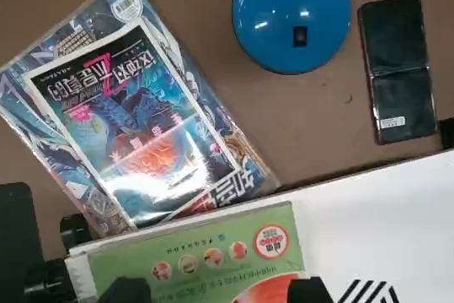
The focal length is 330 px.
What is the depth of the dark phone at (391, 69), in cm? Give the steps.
Actual size ≈ 7.5 cm
Endpoints: (367, 73), (428, 64)
Size in pixels = √((428 - 367)² + (73 - 64)²) = 62 px
Distance = focal length · actual size / size in pixels = 330 · 7.5 / 62 = 39.9 cm
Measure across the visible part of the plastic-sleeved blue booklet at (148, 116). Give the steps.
Actual size ≈ 21.2 cm
Endpoints: (59, 182), (203, 77)
Size in pixels = √((203 - 59)² + (182 - 77)²) = 178 px
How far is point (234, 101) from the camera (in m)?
0.394
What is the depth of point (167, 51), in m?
0.374
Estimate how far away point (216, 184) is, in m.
0.390
